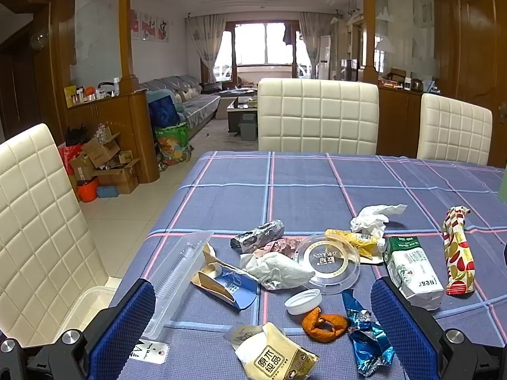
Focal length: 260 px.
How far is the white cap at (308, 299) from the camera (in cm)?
26.7
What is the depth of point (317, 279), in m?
0.302
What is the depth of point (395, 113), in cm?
186.9
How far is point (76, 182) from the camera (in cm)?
198.9
